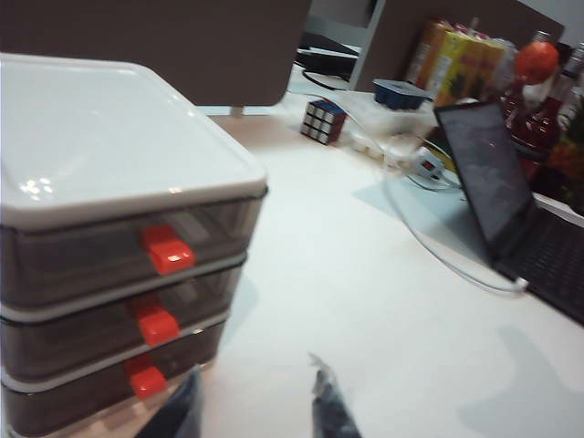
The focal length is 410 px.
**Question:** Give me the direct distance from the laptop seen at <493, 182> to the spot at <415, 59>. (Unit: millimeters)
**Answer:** approx. 421 mm

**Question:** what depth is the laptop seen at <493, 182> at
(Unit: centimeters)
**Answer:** approx. 61.8 cm

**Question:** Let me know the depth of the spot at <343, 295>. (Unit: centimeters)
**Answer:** approx. 41.4 cm

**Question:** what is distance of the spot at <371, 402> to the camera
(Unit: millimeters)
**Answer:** approx. 318 mm

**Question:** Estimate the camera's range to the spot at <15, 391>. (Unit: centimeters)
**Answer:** approx. 20.3 cm

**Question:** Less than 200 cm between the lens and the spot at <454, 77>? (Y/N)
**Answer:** Y

